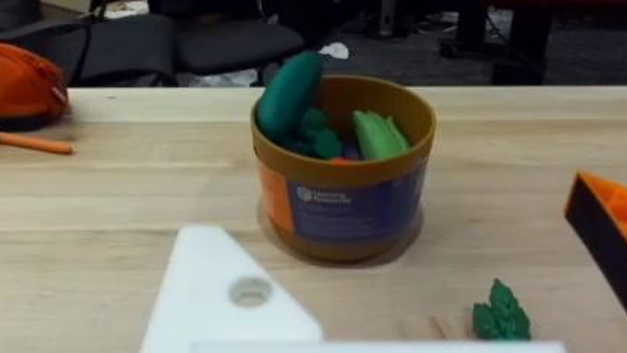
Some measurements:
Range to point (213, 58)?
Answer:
roughly 1.915m
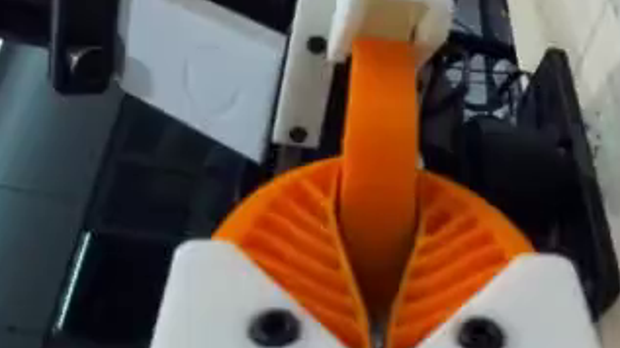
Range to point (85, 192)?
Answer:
roughly 3.819m
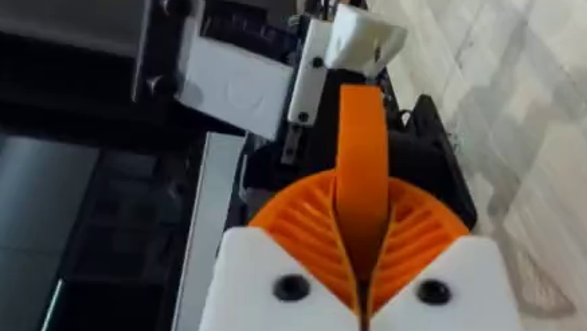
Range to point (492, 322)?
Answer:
roughly 0.125m
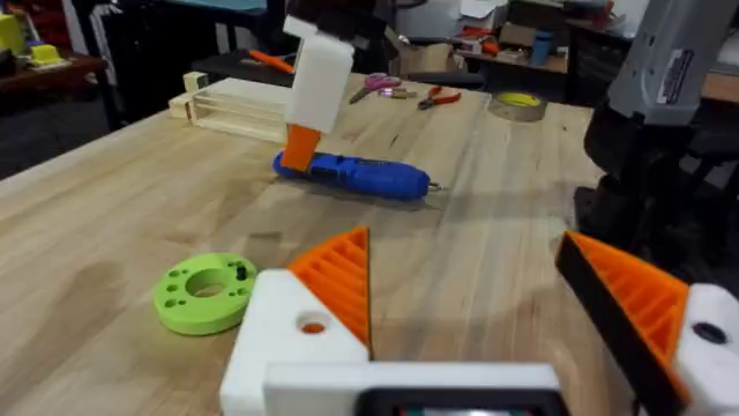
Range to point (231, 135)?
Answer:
roughly 0.684m
